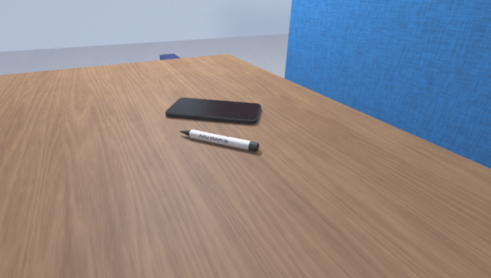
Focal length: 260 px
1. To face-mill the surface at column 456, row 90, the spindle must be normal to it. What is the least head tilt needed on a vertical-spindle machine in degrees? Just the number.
90
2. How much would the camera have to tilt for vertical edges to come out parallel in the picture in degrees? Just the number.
29
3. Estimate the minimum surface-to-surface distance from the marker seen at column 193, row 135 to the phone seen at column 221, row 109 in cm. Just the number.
4.9
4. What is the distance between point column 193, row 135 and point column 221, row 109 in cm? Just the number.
9.3
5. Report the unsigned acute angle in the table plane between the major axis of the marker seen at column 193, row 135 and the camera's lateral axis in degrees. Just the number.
20
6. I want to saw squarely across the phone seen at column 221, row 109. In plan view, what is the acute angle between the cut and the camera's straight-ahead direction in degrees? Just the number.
9
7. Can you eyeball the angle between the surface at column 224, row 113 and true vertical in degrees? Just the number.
90
